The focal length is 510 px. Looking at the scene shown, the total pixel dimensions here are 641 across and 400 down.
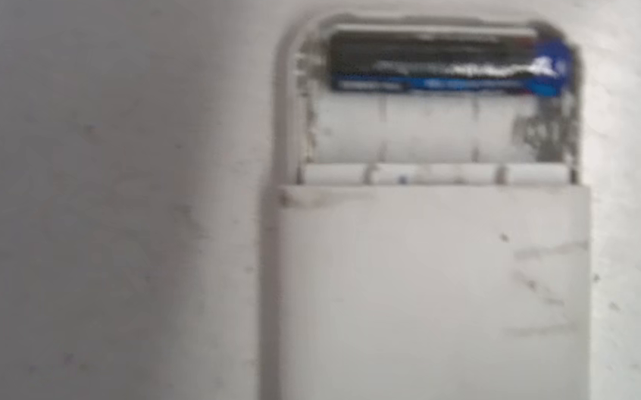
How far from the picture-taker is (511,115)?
0.09 metres

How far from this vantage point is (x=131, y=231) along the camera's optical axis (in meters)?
0.10

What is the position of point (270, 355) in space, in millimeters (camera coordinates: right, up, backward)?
(-8, -28, -100)

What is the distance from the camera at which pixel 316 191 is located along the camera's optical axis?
0.09 m

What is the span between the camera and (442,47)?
8.7 cm

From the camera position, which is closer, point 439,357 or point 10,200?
point 439,357

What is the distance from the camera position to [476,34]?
0.09 metres

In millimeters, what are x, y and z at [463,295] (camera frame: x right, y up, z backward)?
(24, -15, -83)

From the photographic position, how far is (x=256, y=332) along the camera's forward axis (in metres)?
0.10

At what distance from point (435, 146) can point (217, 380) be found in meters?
0.06

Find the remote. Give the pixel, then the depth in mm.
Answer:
(428, 354), 84 mm

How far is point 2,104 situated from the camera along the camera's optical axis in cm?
10.3

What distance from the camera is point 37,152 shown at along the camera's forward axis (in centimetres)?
10.3

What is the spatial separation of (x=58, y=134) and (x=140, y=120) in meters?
0.01

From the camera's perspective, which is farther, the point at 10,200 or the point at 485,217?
the point at 10,200
